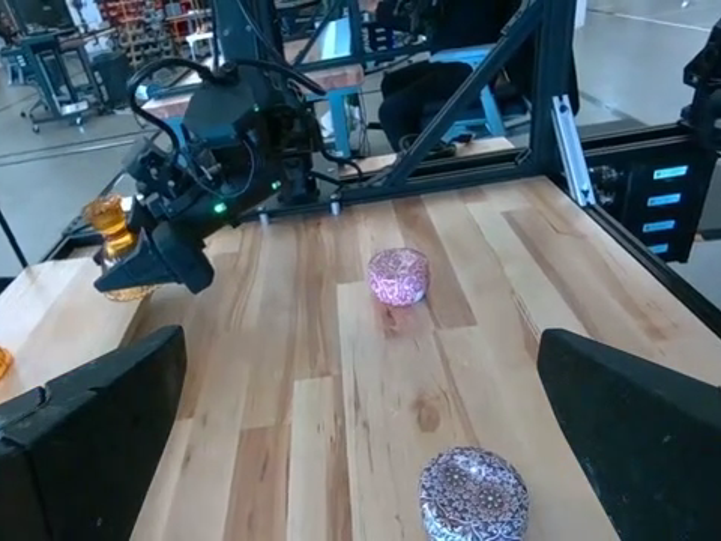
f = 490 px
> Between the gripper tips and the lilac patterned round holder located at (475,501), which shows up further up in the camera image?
the gripper tips
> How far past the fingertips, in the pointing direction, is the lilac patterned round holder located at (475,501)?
approx. 12.4 centimeters
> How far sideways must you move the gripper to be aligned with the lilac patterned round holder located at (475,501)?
right by 8.0 centimeters
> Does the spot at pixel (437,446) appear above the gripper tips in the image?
no
